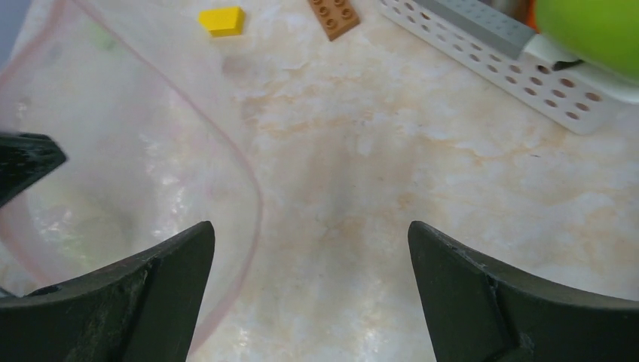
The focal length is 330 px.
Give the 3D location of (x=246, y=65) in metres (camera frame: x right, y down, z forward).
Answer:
(-0.074, -0.118, 0.327)

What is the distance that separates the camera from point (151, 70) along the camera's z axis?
369 millimetres

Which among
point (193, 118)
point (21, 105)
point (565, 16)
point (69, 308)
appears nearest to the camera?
point (69, 308)

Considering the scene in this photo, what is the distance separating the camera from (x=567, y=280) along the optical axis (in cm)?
21.0

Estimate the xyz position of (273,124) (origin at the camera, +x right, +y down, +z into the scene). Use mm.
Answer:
(-43, -55, 303)

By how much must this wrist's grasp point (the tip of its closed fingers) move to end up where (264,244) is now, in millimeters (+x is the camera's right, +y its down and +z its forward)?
(-44, 33, 135)

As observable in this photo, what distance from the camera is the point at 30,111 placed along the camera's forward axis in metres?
0.43

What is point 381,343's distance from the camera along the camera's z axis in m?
0.24

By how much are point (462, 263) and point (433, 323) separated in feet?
0.12

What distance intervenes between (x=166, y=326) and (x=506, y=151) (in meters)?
0.24

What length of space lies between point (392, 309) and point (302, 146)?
152mm

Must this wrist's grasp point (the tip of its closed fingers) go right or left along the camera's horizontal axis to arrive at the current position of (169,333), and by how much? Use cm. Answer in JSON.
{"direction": "left", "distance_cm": 4.4}

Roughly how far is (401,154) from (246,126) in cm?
14.8

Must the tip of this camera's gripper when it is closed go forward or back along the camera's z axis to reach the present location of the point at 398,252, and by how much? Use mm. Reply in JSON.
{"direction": "forward", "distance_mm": 98}

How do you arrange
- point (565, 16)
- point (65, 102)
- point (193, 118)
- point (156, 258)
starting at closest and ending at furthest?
point (156, 258) < point (565, 16) < point (193, 118) < point (65, 102)

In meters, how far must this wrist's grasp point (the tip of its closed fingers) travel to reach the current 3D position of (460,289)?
0.07

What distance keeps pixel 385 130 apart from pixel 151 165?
0.24 metres

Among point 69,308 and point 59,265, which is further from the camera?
point 59,265

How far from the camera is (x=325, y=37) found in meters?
0.30

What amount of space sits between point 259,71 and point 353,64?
9.5 cm

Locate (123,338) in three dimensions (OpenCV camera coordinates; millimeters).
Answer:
(-48, 38, 78)

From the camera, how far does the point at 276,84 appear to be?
12.23 inches

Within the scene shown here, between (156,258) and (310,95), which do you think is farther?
(310,95)

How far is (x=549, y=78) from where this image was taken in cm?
18.9

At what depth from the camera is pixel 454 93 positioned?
10.06 inches

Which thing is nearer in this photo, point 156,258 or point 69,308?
point 69,308

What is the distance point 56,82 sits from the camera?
1.383 ft
